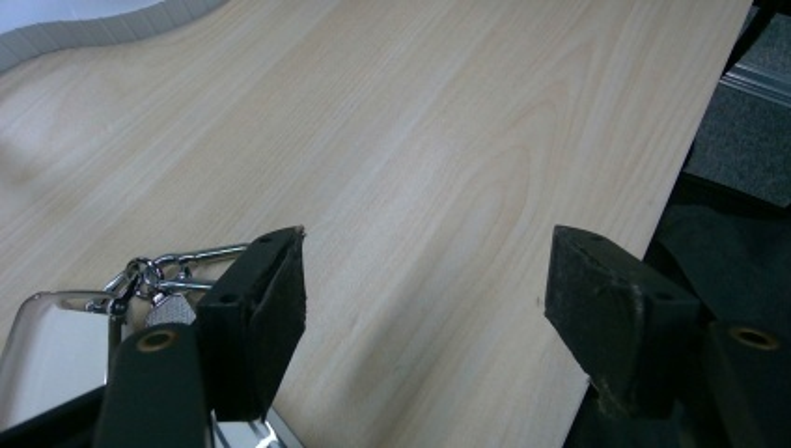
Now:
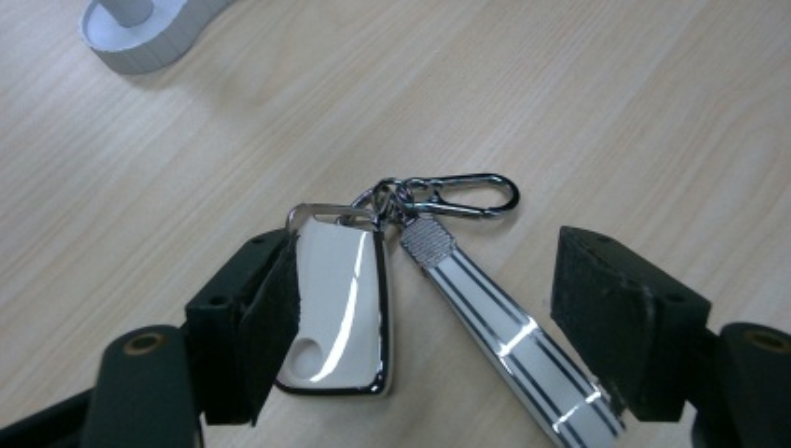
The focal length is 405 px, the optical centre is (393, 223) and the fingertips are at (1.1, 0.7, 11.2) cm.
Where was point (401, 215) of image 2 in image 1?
[153, 293]
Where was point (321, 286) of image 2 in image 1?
[58, 385]
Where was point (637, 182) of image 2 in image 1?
[385, 241]
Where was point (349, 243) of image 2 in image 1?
[92, 331]
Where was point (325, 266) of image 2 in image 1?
[63, 359]
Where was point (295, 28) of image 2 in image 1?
[75, 97]
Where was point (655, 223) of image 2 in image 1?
[398, 280]
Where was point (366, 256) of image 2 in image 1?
[106, 345]
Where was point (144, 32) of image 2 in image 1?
out of view
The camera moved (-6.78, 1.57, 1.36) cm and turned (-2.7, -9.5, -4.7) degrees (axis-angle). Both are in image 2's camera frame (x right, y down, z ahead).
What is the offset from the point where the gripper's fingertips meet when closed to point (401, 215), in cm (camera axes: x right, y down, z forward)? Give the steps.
Same point in image 1: (153, 293)
Lens distortion: small
Corrected for the turn = (153, 293) rotated by (2.7, 9.5, 4.7) degrees = (234, 253)
Disparity in x = 234 - 401 = -167 px
Pixels from centre = 234 - 393 = -159 px
Depth = (focal length * move right - pixels from centre * move ahead) / disparity = (405 * (-6.78) - (-159) * 1.36) / (-167) = (-2745.9 - (-216.24)) / (-167) = -2529.66 / (-167) = 15.1 cm
Right of the camera = (x - centre x) * depth / focal length = (401 - 393) * 15.1 / 405 = 0.3 cm
Down from the camera = (y - centre y) * depth / focal length = (215 - 223) * 15.1 / 405 = -0.3 cm
Offset = (right, down, depth) - fingertips = (0.3, -0.3, 15.1) - (1.1, 0.7, 11.2) = (-0.8, -1.0, 3.9) cm
Between the fingers? no
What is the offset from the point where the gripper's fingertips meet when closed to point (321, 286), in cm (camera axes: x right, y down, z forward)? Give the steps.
Same point in image 1: (58, 385)
Lens distortion: small
Corrected for the turn = (58, 385) rotated by (2.7, 9.5, 4.7) degrees = (153, 325)
Disparity in x = 153 - 321 = -168 px
Pixels from centre = 153 - 393 = -240 px
Depth = (focal length * move right - pixels from centre * move ahead) / disparity = (405 * (-6.78) - (-240) * 1.36) / (-168) = (-2745.9 - (-326.4)) / (-168) = -2419.5 / (-168) = 14.4 cm
Right of the camera = (x - centre x) * depth / focal length = (321 - 393) * 14.4 / 405 = -2.6 cm
Down from the camera = (y - centre y) * depth / focal length = (286 - 223) * 14.4 / 405 = 2.2 cm
Offset = (right, down, depth) - fingertips = (-2.6, 2.2, 14.4) - (1.1, 0.7, 11.2) = (-3.7, 1.5, 3.2) cm
Between the fingers? no
